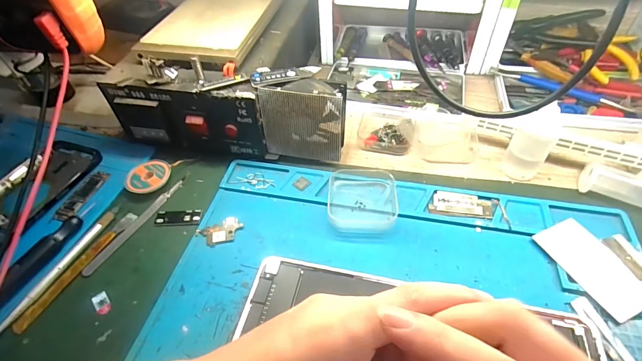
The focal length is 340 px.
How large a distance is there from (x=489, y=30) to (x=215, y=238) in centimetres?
40.4

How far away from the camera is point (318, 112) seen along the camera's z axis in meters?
0.330

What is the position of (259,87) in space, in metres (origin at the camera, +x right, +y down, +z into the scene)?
(-0.056, -0.086, 0.316)

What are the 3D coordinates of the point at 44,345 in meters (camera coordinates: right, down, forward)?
(-0.207, 0.124, 0.258)

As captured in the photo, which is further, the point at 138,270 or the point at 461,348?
the point at 138,270

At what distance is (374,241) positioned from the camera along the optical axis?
305 mm

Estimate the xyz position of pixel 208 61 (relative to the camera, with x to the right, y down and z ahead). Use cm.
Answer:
(-11.1, -11.8, 34.2)

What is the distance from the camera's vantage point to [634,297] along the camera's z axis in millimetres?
258

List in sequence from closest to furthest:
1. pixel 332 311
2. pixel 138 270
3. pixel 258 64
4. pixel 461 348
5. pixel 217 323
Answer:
pixel 461 348, pixel 332 311, pixel 217 323, pixel 138 270, pixel 258 64

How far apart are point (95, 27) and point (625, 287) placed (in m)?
0.462

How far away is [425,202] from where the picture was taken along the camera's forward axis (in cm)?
32.7

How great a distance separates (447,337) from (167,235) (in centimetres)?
27.4

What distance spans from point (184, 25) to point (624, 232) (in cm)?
46.6

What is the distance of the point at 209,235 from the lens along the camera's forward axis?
0.313 meters

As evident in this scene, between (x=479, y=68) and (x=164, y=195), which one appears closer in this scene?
(x=164, y=195)

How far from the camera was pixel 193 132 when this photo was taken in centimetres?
35.8

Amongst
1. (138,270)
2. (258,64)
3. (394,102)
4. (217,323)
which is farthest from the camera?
(394,102)

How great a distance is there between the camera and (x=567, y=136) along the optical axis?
1.236 ft

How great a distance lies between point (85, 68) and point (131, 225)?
0.282 metres

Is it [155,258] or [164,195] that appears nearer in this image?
[155,258]

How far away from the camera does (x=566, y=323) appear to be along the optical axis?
249mm

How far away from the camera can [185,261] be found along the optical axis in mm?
298

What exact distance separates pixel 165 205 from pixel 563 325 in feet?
1.160
